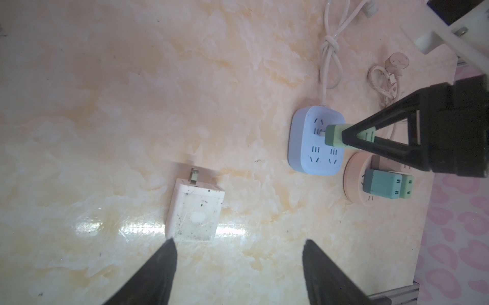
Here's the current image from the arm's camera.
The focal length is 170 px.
### The pink round socket: which way does the white charger have to move to get there, right or left?
A: right B: left
A

### Thinking about the pink round socket, would the white charger need to go farther away from the camera or closer to the camera to end up in the same spot?
A: farther B: closer
A

